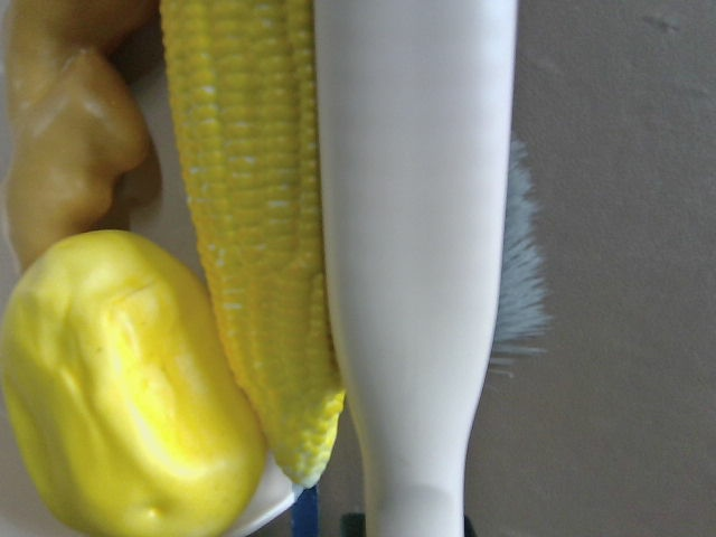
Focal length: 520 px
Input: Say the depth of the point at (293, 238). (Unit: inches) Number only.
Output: 4.2
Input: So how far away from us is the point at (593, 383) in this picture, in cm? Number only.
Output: 15.5
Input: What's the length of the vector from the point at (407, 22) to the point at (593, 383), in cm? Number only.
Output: 12.1
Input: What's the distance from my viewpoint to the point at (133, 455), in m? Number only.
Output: 0.121
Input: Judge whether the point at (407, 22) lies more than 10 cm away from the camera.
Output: No.
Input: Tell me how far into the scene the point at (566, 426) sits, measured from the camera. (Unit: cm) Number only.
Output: 15.9
